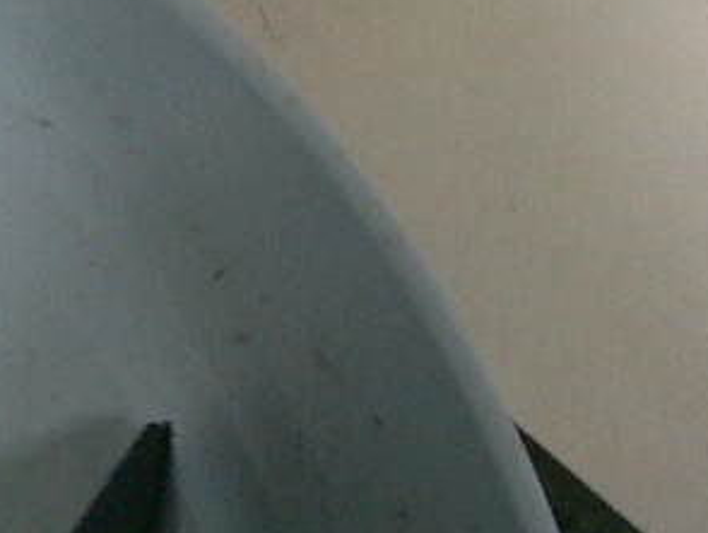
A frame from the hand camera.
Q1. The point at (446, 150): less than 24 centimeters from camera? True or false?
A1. True.

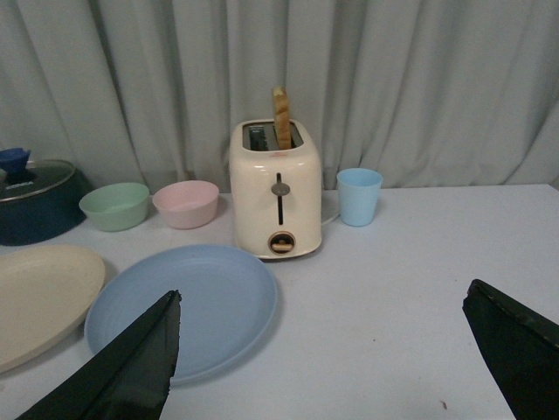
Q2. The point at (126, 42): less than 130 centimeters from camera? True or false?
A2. True.

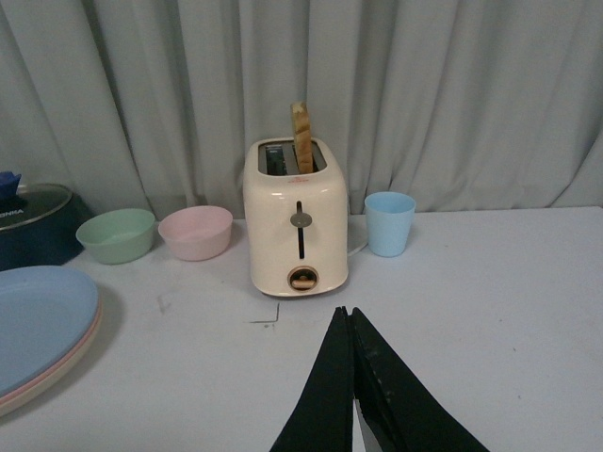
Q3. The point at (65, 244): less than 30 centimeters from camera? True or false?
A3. False.

